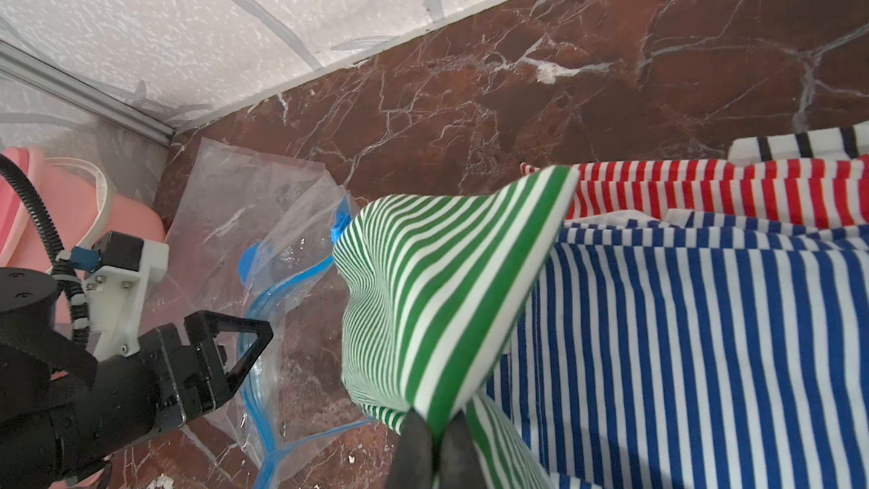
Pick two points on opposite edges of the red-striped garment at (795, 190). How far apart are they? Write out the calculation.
True span: about 3.3 cm
Endpoints: (794, 159), (798, 224)
Apparent span = sqrt((798 - 794)^2 + (224 - 159)^2) = 65 px
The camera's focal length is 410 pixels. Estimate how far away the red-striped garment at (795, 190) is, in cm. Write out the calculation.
Depth = focal length * true span / apparent span = 410 * 3.3 / 65 = 20.8 cm
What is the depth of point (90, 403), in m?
0.254
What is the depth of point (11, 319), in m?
0.202
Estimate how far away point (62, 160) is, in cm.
59.5
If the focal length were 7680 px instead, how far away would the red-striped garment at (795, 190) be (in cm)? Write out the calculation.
Depth = focal length * true span / apparent span = 7680 * 3.3 / 65 = 389.9 cm
